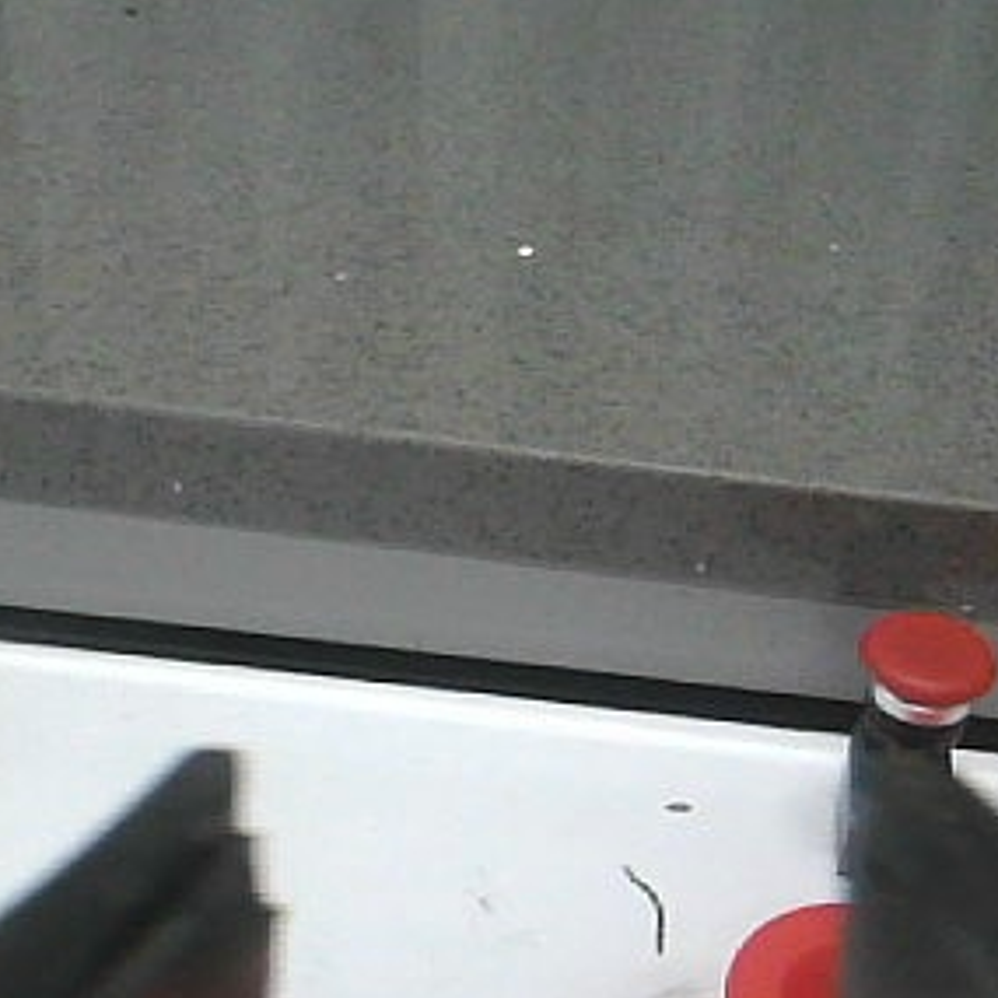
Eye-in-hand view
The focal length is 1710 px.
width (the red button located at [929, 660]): 38 millimetres
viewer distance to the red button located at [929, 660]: 491 millimetres
